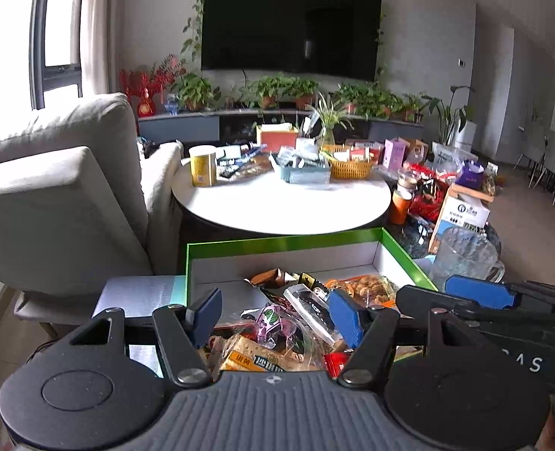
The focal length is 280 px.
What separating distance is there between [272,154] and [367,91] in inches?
73.87

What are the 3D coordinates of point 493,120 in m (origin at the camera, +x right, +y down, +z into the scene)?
(3.183, -1.552, 3.053)

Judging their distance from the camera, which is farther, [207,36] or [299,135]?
[207,36]

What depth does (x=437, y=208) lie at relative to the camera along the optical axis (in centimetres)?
89.8

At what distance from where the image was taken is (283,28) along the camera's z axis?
6.517 ft

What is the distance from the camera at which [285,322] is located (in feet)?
0.869

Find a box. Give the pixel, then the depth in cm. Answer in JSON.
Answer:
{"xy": [285, 241], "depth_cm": 37.1}

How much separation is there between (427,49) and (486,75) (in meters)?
1.341

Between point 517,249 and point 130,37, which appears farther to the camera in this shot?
point 130,37

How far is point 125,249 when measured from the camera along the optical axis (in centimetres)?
53.5

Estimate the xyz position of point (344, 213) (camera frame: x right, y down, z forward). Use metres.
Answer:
(0.183, -0.032, 0.768)

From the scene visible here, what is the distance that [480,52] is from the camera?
97.16 inches

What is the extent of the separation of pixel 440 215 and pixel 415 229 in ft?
0.510

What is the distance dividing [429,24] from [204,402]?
341.8cm

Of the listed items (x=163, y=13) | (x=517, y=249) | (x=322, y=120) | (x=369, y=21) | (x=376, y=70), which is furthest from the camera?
(x=376, y=70)

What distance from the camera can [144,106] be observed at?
78.40 inches

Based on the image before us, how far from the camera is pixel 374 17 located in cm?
201.2

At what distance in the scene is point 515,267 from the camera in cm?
130.9
